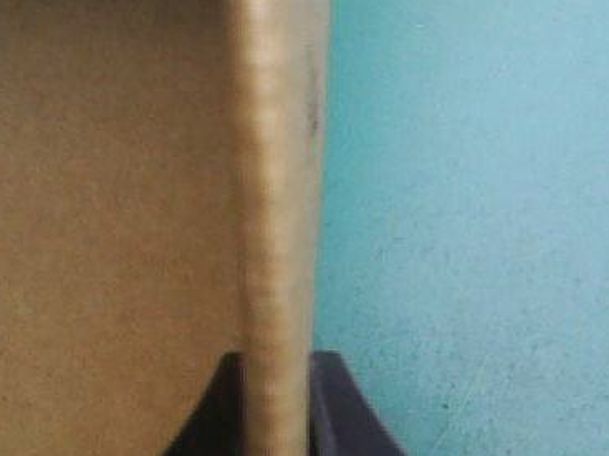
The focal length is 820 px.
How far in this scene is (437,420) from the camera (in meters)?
0.365

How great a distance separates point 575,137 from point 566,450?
0.151 meters

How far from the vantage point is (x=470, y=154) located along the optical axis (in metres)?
0.415

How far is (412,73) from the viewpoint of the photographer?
440 mm

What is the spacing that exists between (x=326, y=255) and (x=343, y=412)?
0.304 m

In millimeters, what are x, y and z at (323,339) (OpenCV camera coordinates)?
(9, 53, 388)

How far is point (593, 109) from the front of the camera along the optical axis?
41.4cm

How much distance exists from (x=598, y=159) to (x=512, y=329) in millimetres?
97

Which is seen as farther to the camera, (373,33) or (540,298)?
(373,33)

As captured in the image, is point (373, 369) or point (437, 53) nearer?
point (373, 369)

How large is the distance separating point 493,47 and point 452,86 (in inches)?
1.27

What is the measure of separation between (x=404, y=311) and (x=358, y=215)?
0.055 metres

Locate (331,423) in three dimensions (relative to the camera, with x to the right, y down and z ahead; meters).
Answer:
(0.003, 0.023, 0.098)

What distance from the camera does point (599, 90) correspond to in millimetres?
418

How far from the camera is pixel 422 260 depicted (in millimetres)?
396

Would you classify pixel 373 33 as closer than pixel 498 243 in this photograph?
No

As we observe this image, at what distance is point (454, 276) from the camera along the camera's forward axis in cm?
39.0

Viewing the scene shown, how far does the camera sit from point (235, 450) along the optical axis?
0.091 meters

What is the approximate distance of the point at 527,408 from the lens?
14.19 inches

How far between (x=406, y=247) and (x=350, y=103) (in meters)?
0.089

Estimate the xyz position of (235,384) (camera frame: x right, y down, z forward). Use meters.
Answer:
(-0.009, 0.020, 0.108)
